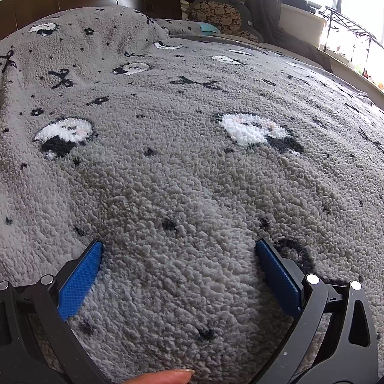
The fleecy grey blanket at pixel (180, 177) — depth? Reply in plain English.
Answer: Maybe 0.125 m.
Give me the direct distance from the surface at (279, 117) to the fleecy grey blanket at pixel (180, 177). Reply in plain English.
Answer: ~0.157 m
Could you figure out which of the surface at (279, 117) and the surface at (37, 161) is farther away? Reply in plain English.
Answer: I'd go with the surface at (279, 117).
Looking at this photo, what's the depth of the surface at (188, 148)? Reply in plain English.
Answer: About 0.144 m.
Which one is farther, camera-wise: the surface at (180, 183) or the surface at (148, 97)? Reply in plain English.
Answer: Looks like the surface at (148, 97).
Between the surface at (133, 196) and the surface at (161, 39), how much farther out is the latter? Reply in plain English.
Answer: 0.348 m.
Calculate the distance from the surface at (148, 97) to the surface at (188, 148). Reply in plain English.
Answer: Looks like 0.115 m.
